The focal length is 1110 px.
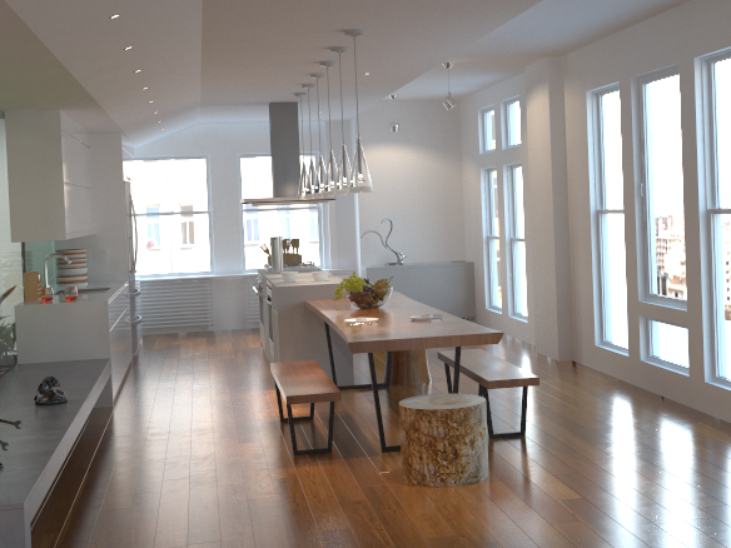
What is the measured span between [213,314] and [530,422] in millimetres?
7114

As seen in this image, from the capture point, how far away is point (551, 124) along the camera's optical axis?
9.70 m

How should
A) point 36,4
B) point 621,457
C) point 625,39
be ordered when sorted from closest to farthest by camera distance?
point 36,4
point 621,457
point 625,39

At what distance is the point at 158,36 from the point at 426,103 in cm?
753

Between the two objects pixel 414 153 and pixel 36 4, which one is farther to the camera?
pixel 414 153

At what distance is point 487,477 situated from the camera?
584 cm

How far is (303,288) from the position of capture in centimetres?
904

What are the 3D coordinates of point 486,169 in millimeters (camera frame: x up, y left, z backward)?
(1206, -1394, -12711)

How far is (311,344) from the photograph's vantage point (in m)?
9.07

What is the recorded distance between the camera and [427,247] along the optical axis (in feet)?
44.6

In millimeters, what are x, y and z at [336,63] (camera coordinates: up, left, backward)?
(1562, 216, -8202)

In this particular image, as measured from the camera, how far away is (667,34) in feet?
24.4

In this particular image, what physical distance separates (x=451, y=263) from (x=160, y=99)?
4.90m

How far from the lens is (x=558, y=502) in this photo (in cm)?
529

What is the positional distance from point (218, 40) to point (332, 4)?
1362mm

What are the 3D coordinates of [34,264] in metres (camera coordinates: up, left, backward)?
(0.09, 2.81, -9.67)

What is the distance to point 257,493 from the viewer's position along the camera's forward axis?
5780 millimetres

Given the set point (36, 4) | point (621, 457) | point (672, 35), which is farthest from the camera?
point (672, 35)

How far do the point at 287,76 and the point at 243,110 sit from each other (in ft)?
9.83

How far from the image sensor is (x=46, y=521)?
549 centimetres

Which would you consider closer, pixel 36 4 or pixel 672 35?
pixel 36 4

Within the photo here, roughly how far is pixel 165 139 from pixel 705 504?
9.77 metres

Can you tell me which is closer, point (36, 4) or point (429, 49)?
point (36, 4)
